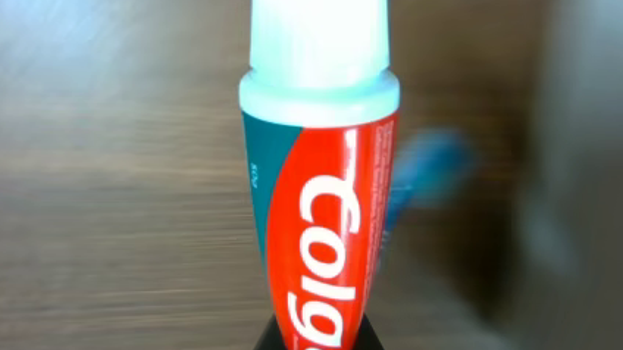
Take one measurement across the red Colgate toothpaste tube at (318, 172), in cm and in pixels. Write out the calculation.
True span ~ 1.9 cm
Edge pixels: (250, 172), (390, 172)
Span in pixels = 390 - 250 = 140 px
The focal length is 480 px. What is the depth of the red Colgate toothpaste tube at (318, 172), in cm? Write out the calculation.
Depth = focal length * true span / span in pixels = 480 * 1.9 / 140 = 6.5 cm
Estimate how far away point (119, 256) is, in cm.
23.8
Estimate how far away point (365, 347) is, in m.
0.07
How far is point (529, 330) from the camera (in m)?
0.28
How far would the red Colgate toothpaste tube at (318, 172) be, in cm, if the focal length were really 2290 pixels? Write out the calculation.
Depth = focal length * true span / span in pixels = 2290 * 1.9 / 140 = 31.1 cm
